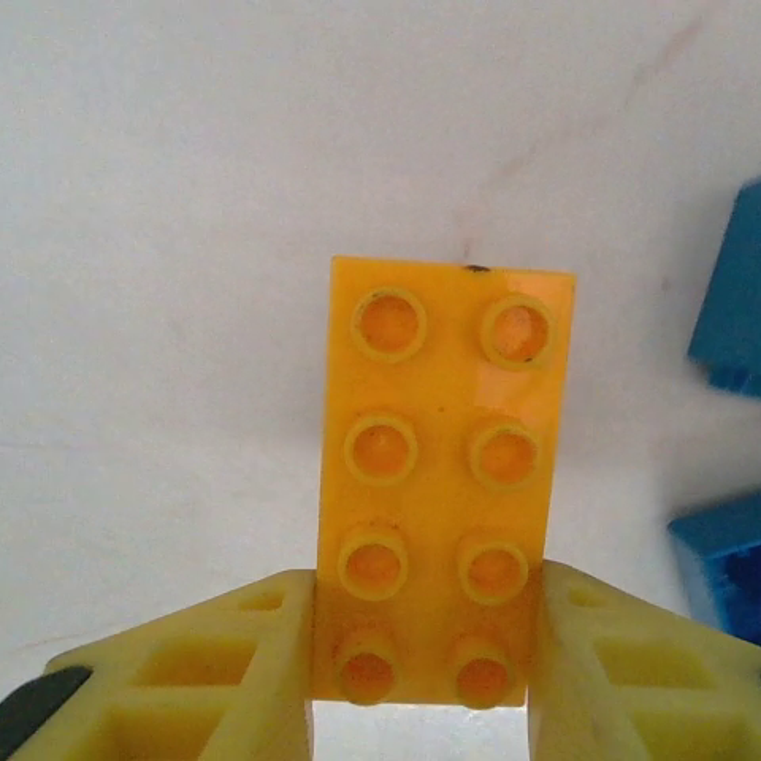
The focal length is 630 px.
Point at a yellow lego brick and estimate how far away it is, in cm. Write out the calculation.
Location: (444, 352)
Opposite edges: (429, 702), (453, 265)
Apparent size = sqrt((453 - 429)**2 + (702 - 265)**2) = 438 px
Actual size ~ 6.0 cm
Distance = focal length * actual size / apparent size = 630 * 6.0 / 438 = 8.6 cm
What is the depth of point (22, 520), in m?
0.141
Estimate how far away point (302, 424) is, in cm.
13.7
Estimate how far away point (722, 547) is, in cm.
11.7
